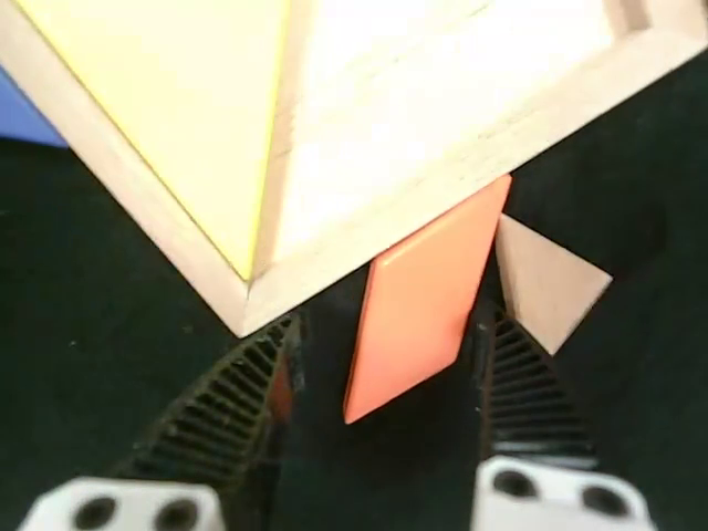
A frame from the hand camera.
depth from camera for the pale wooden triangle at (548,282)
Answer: 5.0 inches
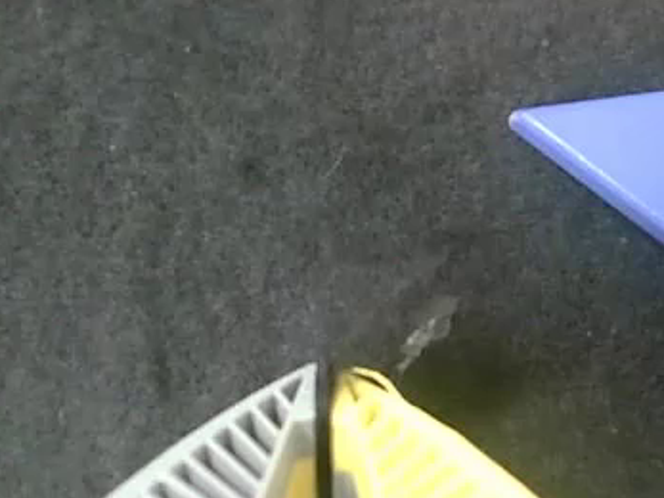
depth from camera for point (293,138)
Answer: 5.6 inches
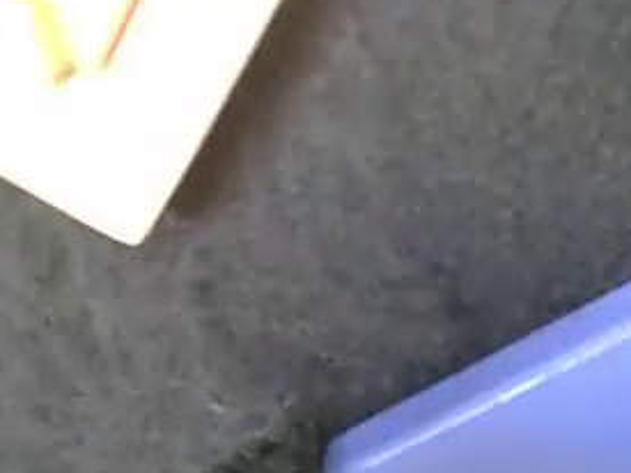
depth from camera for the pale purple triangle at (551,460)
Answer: 4.1 inches
